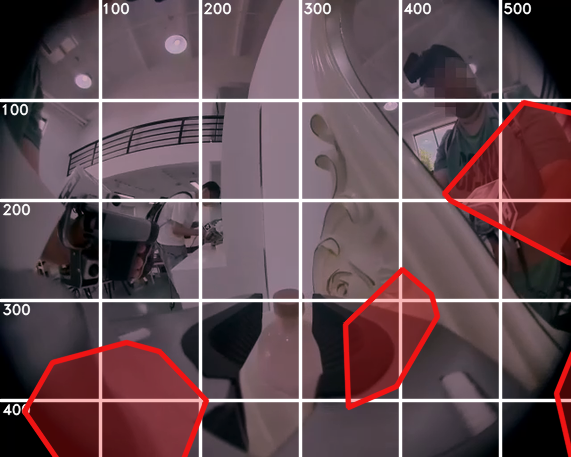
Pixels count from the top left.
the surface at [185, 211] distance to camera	0.92 m
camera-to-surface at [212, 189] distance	1.04 m
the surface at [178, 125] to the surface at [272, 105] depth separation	1.59 m
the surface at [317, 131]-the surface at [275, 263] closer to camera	the surface at [317, 131]
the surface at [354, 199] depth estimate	0.12 m
